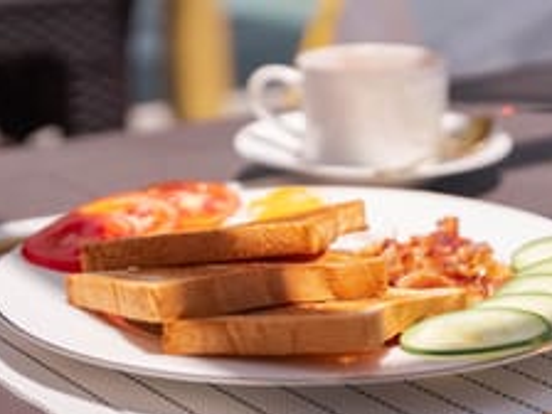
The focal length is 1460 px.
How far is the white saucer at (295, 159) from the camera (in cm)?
116.5
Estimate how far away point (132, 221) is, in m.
0.951
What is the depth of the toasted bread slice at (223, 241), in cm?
81.2
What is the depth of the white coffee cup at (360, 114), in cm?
113.6
